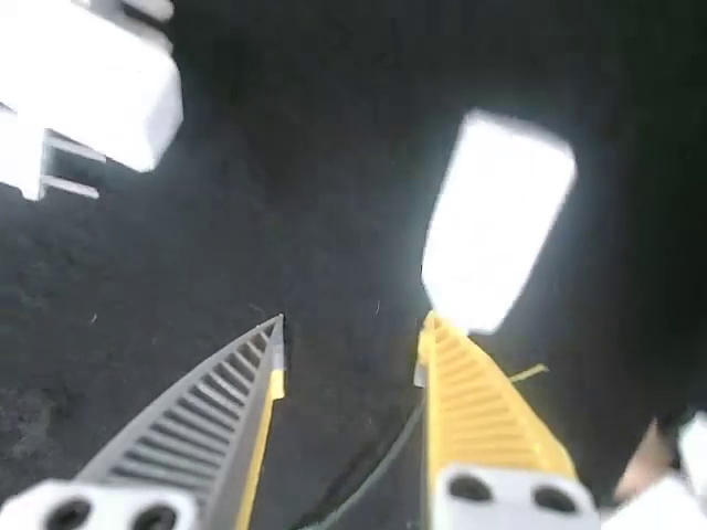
Could you estimate how far the spot at pixel (272, 498) is from the camera? Answer in a sentence.

Relative to the camera, the spot at pixel (272, 498) sits at a depth of 18.9 centimeters.

Find which of the spot at pixel (681, 65) and the spot at pixel (510, 486) lies farther from the camera. Answer in a sentence.

Between the spot at pixel (681, 65) and the spot at pixel (510, 486), the object deeper in the scene is the spot at pixel (681, 65).

Measure the straight-line distance from the spot at pixel (681, 65) to the spot at pixel (369, 322). Answer in a sentence.

Measured point to point, the spot at pixel (681, 65) and the spot at pixel (369, 322) are 11.0 centimeters apart.

If I'm looking through this camera, how far away is the spot at pixel (369, 322)? Answer in a sentence.

The spot at pixel (369, 322) has a depth from the camera of 16.0 centimeters.

Distance, the spot at pixel (24, 188) to the spot at pixel (384, 493)? Answer in a sentence.

The spot at pixel (384, 493) lies at a distance from the spot at pixel (24, 188) of about 15.5 centimeters.

How much distance separates the camera from the spot at pixel (384, 493)? Answer in a sentence.

As far as I can tell, the spot at pixel (384, 493) is 18.6 centimeters from the camera.

How far from the camera would you say the spot at pixel (24, 188) is? Answer in a sentence.

Looking through the camera, the spot at pixel (24, 188) is about 13.9 centimeters away.

Compute the depth of the spot at pixel (102, 88) in camera coordinates. Answer in a sentence.

The estimated depth of the spot at pixel (102, 88) from the camera is 11.2 centimeters.

